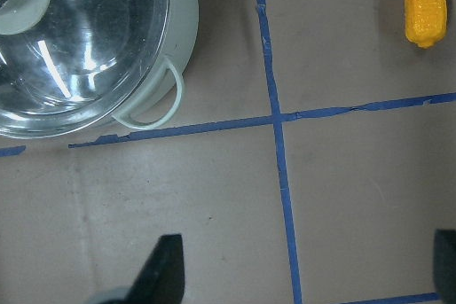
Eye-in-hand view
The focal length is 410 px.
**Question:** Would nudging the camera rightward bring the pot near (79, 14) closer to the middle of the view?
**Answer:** No

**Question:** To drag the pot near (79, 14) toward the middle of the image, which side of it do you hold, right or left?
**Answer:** Right

